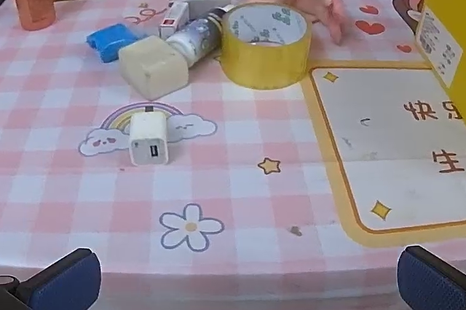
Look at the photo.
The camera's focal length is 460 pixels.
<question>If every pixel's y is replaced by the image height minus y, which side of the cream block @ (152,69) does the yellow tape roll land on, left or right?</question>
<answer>Right</answer>
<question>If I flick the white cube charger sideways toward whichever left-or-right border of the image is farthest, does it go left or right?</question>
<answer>Right</answer>
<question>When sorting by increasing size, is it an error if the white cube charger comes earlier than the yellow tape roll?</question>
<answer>No</answer>
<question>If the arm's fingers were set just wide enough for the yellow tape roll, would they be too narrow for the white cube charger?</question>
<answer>No</answer>
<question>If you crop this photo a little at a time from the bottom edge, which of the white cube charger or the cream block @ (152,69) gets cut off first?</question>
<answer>The white cube charger</answer>
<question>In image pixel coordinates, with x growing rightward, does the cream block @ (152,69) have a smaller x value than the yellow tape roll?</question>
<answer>Yes</answer>
